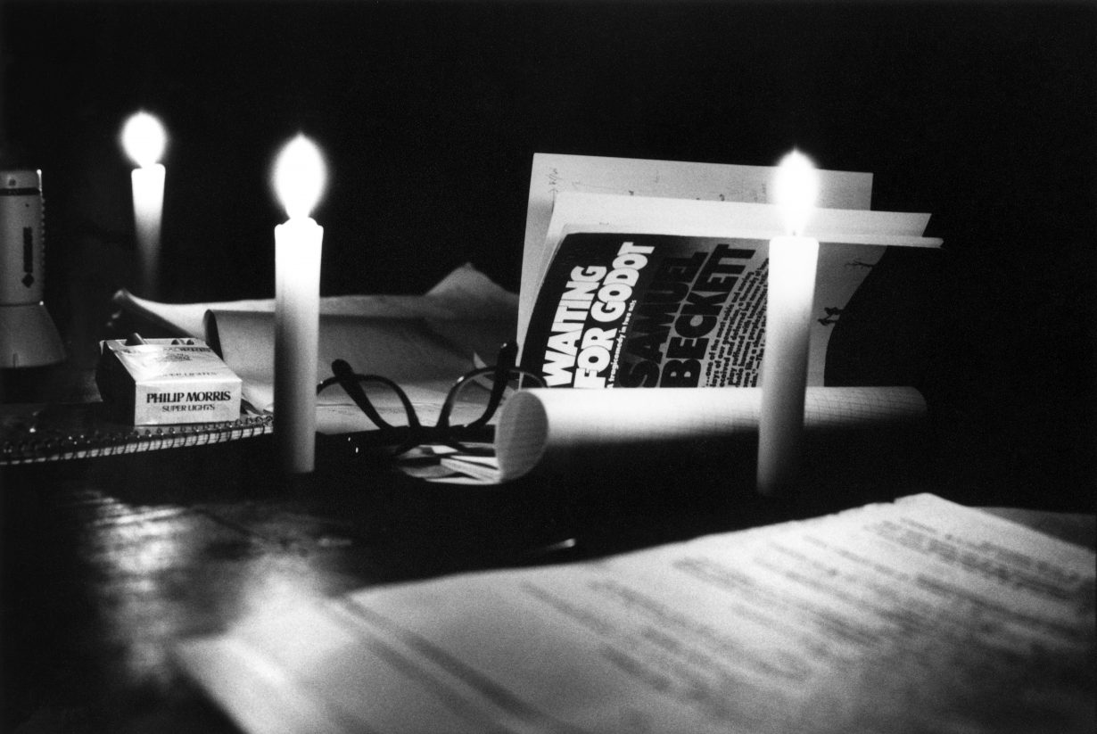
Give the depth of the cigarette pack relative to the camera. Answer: 81.2 centimetres.
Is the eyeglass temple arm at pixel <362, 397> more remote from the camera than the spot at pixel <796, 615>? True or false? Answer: True.
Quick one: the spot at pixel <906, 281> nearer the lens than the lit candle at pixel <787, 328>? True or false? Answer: False.
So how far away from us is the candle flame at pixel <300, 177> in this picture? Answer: 78.7 centimetres.
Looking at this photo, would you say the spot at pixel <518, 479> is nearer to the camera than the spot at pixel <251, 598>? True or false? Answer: False.
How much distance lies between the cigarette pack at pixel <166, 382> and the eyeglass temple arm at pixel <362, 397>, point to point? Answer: 10.0 centimetres.
